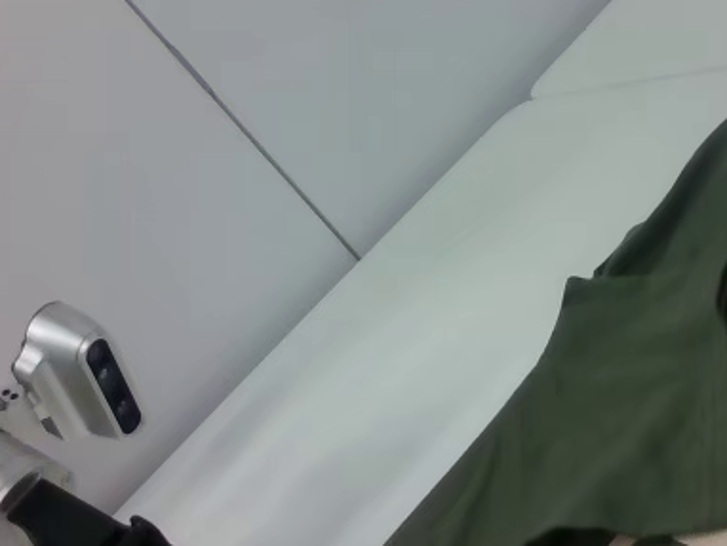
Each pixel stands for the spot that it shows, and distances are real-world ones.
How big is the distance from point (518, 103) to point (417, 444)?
1.572 ft

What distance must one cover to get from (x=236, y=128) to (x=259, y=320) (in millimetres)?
163

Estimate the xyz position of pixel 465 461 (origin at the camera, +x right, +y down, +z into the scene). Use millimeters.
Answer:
(50, 92, 562)

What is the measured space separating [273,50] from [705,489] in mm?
633

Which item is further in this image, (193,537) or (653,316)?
(193,537)

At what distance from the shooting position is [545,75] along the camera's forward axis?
1.02 meters

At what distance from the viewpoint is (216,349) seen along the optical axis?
38.34 inches

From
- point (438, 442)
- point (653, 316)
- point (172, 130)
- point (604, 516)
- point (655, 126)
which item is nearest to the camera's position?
point (604, 516)

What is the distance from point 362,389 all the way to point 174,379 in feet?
0.81

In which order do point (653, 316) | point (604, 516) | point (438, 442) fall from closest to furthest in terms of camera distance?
point (604, 516), point (653, 316), point (438, 442)

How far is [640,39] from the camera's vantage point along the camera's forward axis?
908 millimetres

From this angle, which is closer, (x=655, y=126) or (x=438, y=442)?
(x=438, y=442)

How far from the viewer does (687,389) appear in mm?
488

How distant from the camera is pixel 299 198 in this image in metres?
0.99

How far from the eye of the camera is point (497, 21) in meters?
1.04

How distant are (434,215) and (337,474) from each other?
299 millimetres

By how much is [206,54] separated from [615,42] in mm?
338

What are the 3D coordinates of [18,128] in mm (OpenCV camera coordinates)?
(-262, -111, 905)

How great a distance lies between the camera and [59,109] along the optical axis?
0.91m

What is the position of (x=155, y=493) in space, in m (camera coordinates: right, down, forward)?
(-0.159, 0.169, 0.908)

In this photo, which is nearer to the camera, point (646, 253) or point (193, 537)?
point (646, 253)

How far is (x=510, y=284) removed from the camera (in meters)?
0.73

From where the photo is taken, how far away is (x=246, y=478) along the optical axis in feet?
2.62
